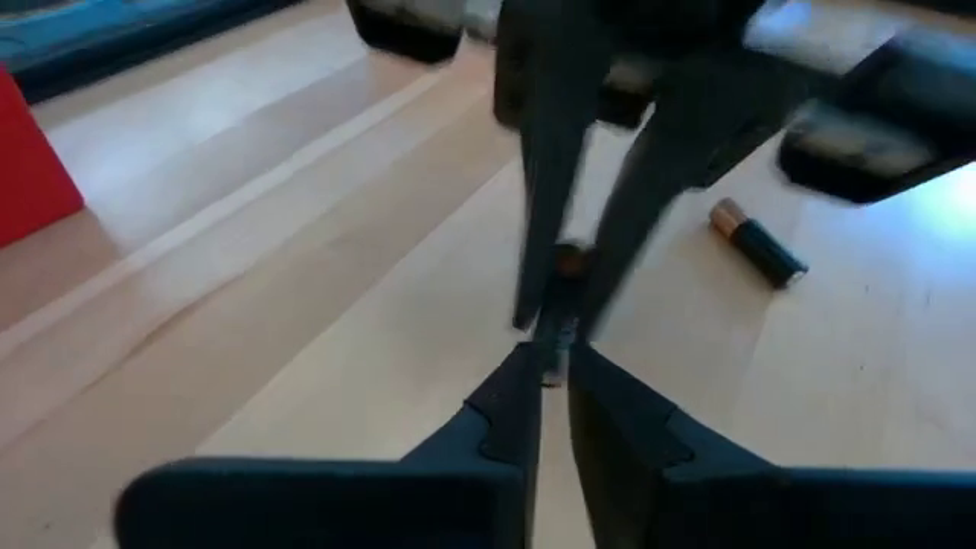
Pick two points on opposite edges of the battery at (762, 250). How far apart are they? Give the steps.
Actual size ≈ 4.9 cm
Endpoints: (713, 207), (795, 280)
Size in the image = √((795 - 713)² + (280 - 207)²) = 110 px
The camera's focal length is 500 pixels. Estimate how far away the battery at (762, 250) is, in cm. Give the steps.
Depth = focal length · actual size / size in the image = 500 · 4.9 / 110 = 22.3 cm
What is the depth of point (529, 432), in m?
0.068
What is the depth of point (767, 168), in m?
0.276
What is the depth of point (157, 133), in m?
0.269
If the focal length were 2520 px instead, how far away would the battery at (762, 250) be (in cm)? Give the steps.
Depth = focal length · actual size / size in the image = 2520 · 4.9 / 110 = 112.3 cm
